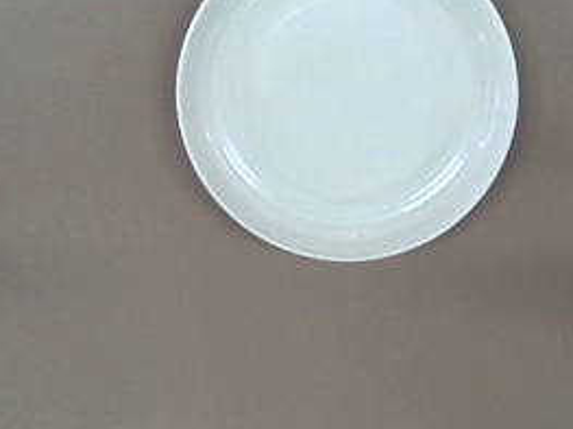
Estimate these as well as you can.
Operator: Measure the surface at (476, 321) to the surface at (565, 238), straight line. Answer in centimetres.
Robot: Roughly 7.9 centimetres in a straight line.
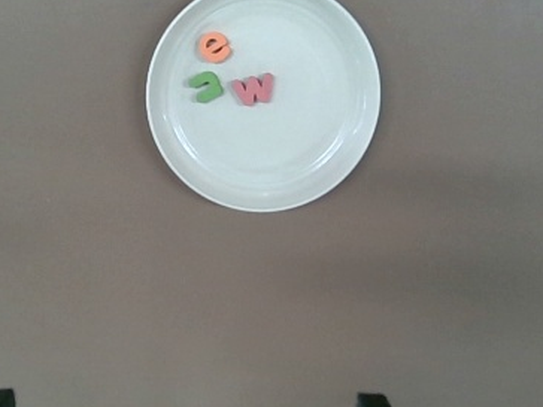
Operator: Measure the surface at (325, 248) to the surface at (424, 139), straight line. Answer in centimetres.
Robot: Roughly 13.5 centimetres in a straight line.
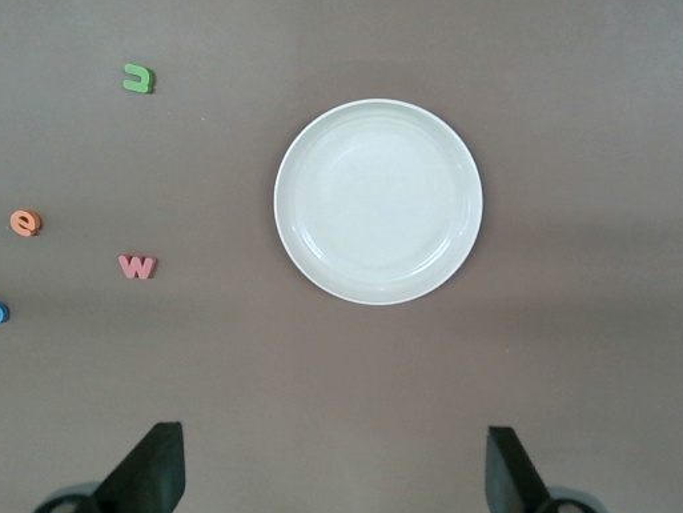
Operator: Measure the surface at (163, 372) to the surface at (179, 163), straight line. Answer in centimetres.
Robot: Roughly 23.3 centimetres in a straight line.
